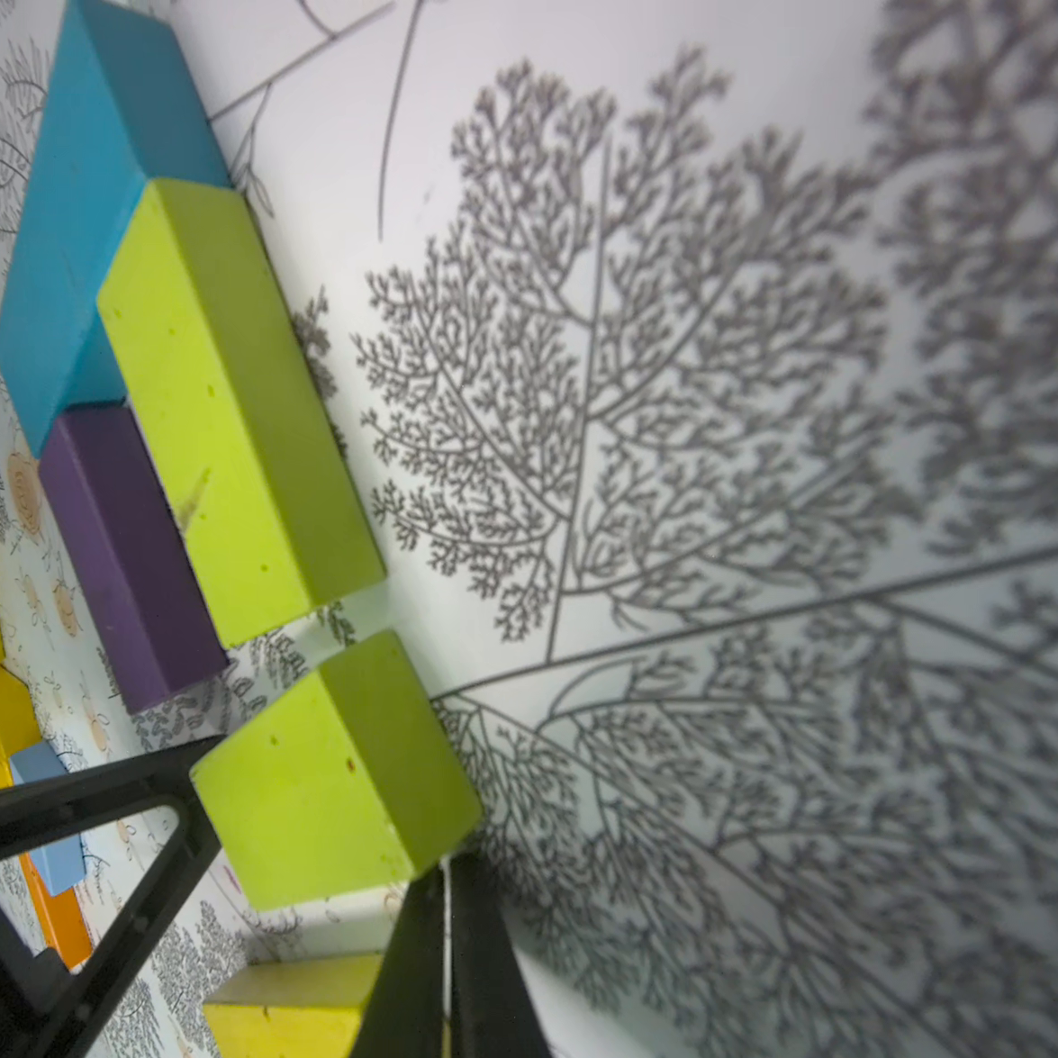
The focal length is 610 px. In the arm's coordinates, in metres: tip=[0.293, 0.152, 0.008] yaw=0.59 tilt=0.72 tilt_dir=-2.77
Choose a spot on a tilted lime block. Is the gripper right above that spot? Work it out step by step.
Tilted lime block: pixel (335, 778)
Spot straight below the gripper: (459, 874)
Error right in the image ≈ -0.010 m
Error up in the image ≈ 0.021 m
Image right, in the arm's axes = (cos(yaw), sin(yaw)) = (cos(0.59), sin(0.59)) = (0.831, 0.556)
Image up, in the arm's axes = (-sin(yaw), cos(yaw)) = (-0.556, 0.831)
Move = error right · image right + error up · image up = -0.010 · (0.831, 0.556) + 0.021 · (-0.556, 0.831) = (-0.020, 0.012) m
Target = tip + move = (0.293, 0.152) + (-0.020, 0.012) = (0.273, 0.164) m
Distance to move = √((-0.020)² + 0.012²) = 0.023 m
Lined up (within 0.02 m)? 0.023 ≥ 0.02, so no
